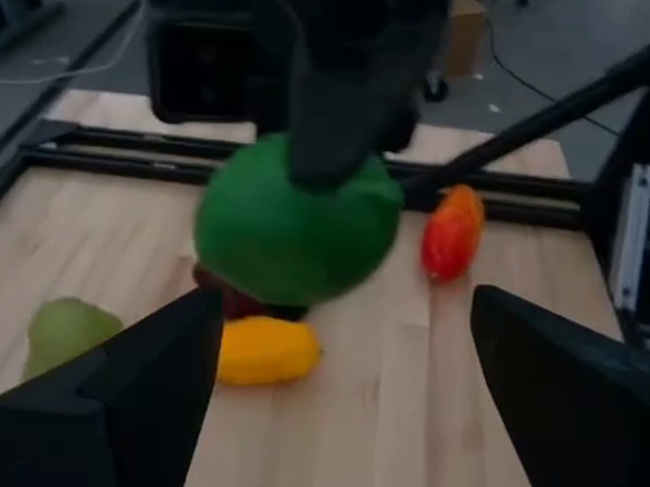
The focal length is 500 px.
- fingertip-to-lime located at (296,229) distance: 30 mm
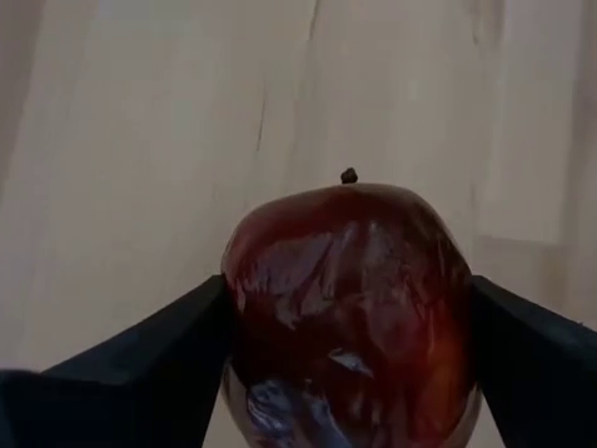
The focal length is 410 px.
- fingertip-to-dark red apple distance: 26 mm
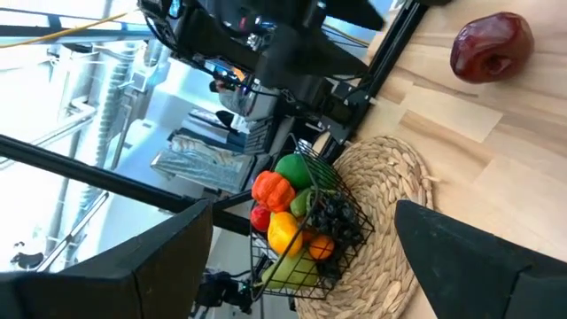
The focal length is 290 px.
- fingertip-to-dark red apple distance: 323 mm
